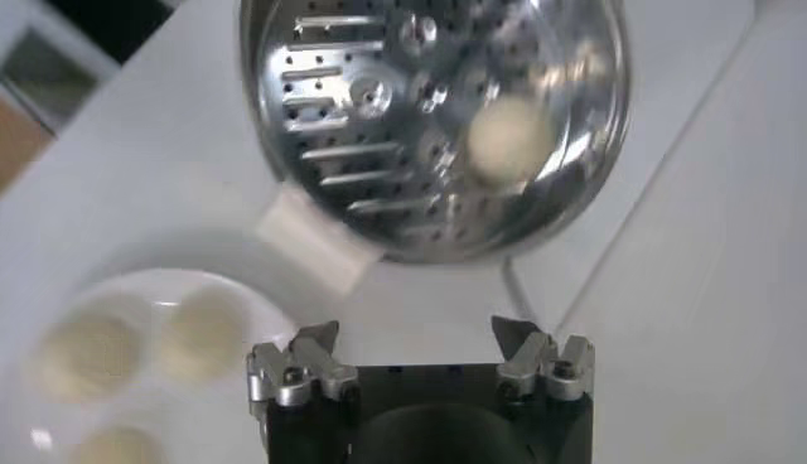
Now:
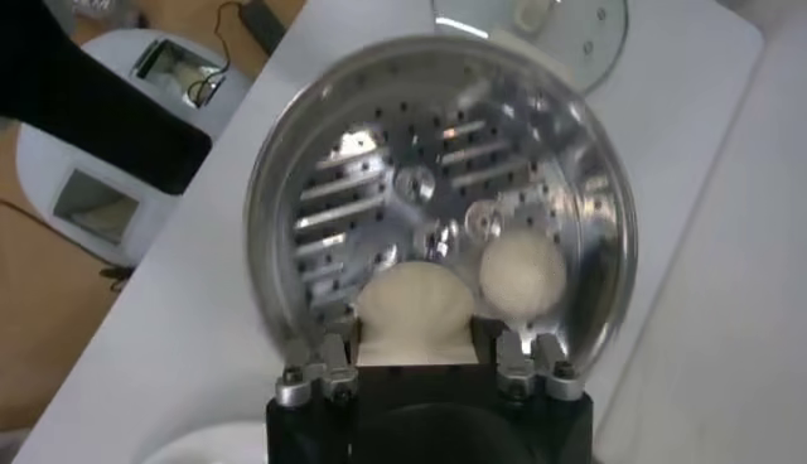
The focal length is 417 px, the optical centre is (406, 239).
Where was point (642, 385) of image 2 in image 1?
[609, 285]
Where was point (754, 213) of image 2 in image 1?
[729, 140]
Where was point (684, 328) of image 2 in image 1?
[653, 237]
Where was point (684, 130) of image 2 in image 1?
[676, 50]
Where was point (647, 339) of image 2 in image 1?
[619, 243]
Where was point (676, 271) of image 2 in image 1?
[653, 183]
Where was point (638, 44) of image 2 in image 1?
out of view
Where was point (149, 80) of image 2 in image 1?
out of view
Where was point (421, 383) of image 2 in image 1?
on the gripper
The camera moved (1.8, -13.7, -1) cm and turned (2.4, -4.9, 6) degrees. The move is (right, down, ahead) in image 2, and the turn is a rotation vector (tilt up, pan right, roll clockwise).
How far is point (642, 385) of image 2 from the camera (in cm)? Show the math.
In image 1: (609, 285)
Lens distortion: small
Without the rotation = (609, 285) rotated by (-2.4, 4.9, -6) degrees = (661, 281)
Disparity in y = 281 - 385 = -104 px
Pixels from centre = 281 - 239 = 42 px
Depth = (focal length · move down - pixels from centre · move ahead) / disparity = (417 · (-13.7) - 42 · (-1)) / (-104) = (-5712.9 - (-42)) / (-104) = -5670.9 / (-104) = 54.5 cm
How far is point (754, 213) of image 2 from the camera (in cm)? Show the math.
In image 1: (729, 140)
Lens distortion: small
Without the rotation = (729, 140) rotated by (-2.4, 4.9, -6) degrees = (774, 115)
Disparity in y = 115 - 213 = -98 px
Pixels from centre = 115 - 239 = -124 px
Depth = (focal length · move down - pixels from centre · move ahead) / disparity = (417 · (-13.7) - (-124) · (-1)) / (-98) = (-5712.9 - 124) / (-98) = -5836.9 / (-98) = 59.6 cm
